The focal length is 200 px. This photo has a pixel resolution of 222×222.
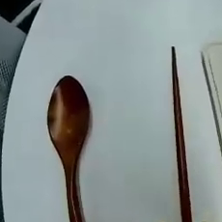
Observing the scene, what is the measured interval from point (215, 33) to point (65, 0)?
0.726 ft

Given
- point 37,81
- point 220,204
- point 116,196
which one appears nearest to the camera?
point 220,204

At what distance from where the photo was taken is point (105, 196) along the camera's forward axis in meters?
0.137

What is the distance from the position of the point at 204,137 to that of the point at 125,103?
6.6 centimetres

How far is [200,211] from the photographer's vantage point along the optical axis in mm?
112

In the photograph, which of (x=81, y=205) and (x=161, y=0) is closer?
(x=81, y=205)

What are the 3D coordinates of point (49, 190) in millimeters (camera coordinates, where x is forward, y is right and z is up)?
(152, -54, -61)

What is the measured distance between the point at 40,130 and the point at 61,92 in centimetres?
4.2

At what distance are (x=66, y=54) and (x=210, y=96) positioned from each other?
0.150m

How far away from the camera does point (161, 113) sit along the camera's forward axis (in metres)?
0.149

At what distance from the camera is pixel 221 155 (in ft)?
0.403

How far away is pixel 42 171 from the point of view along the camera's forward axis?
0.161 meters

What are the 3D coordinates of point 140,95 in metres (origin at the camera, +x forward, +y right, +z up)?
(0.161, 0.023, 0.013)

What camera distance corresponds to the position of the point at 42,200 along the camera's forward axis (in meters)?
0.151

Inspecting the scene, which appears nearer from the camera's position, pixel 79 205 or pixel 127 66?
pixel 79 205

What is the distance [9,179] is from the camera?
6.72 inches

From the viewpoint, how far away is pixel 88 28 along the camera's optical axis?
0.720 ft

